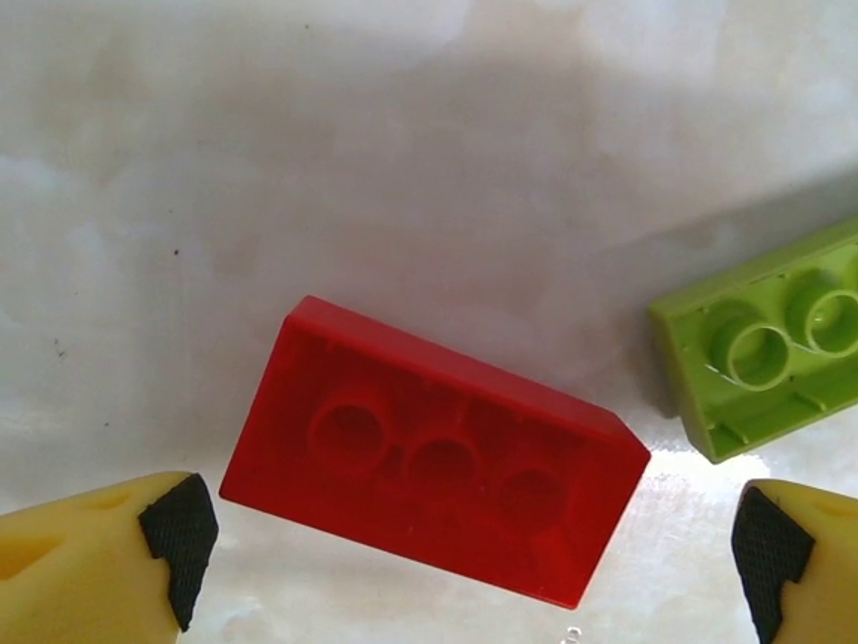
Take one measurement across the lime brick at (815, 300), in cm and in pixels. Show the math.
True span ≈ 3.2 cm
Opposite edges: (793, 245), (857, 402)
Span in the image = √((857 − 793)² + (402 − 245)²) = 170 px
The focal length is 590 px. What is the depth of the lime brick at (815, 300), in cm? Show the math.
Depth = focal length × true span / span in the image = 590 × 3.2 / 170 = 11.1 cm
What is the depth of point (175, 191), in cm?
10.4
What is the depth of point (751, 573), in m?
0.09
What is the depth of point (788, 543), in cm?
7.9
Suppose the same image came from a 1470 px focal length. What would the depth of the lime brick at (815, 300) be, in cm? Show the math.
Depth = focal length × true span / span in the image = 1470 × 3.2 / 170 = 27.7 cm
